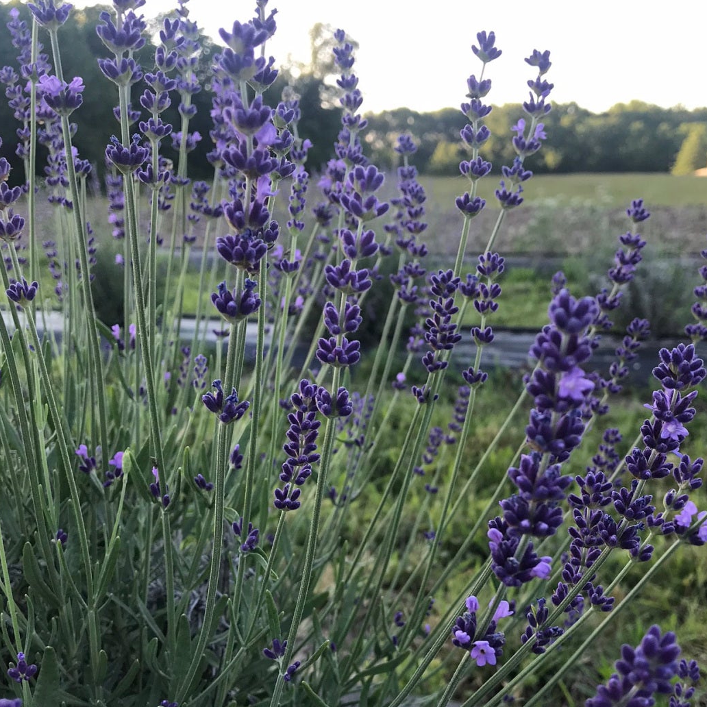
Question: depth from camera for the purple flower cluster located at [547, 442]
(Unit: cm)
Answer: Somewhere near 26.3 cm.

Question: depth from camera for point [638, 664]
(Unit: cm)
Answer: Somewhere near 25.5 cm.

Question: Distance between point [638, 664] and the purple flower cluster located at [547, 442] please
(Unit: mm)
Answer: Roughly 49 mm.

